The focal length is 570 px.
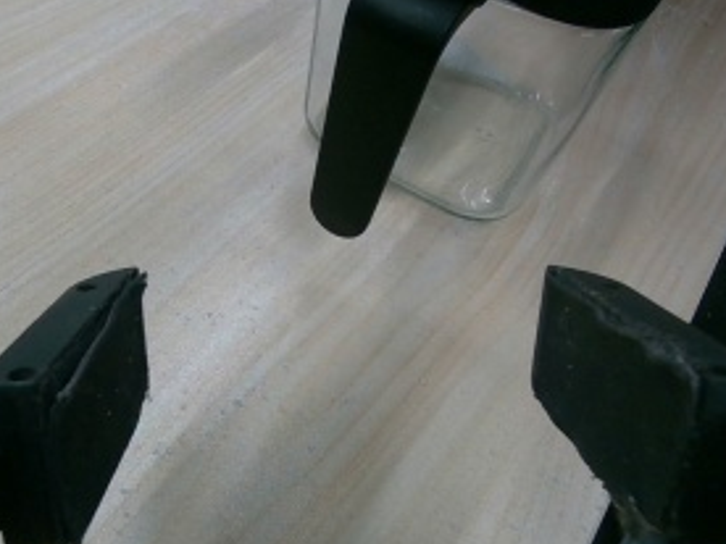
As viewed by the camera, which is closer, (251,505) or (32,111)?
(251,505)

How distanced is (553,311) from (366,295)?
6.1 centimetres

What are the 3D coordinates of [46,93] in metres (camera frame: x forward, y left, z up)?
(0.166, 0.099, 0.056)

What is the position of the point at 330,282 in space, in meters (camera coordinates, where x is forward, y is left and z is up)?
(0.151, 0.009, -0.003)

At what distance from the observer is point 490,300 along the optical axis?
0.157 metres

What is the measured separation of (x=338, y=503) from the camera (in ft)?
0.403

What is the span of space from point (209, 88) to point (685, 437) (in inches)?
6.33

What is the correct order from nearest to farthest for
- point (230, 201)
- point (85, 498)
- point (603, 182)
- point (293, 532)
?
1. point (85, 498)
2. point (293, 532)
3. point (230, 201)
4. point (603, 182)

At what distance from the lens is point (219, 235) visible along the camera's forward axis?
0.152m

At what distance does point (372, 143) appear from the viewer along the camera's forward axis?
0.381 feet

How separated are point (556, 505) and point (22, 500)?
0.364 feet

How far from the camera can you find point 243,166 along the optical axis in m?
0.166

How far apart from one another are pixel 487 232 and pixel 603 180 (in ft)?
0.159

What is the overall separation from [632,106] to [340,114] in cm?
14.2

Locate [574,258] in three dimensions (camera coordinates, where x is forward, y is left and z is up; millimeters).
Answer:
(170, -60, 4)

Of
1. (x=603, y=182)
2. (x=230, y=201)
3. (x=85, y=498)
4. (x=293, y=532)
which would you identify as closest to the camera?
(x=85, y=498)

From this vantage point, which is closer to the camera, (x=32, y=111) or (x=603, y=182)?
(x=32, y=111)

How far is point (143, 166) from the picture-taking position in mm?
159

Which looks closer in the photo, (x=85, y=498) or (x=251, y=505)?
(x=85, y=498)

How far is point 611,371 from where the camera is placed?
3.34 inches

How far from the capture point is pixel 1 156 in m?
0.152

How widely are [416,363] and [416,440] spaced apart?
1.9 cm

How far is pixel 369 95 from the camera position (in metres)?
0.109
